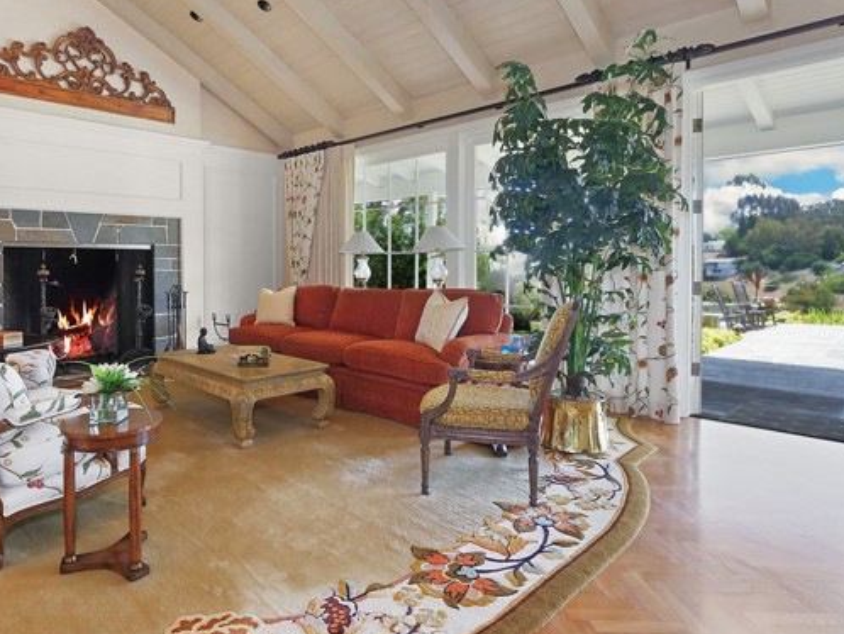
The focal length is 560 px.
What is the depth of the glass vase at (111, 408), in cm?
214.1
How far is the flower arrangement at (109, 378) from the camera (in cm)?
210.5
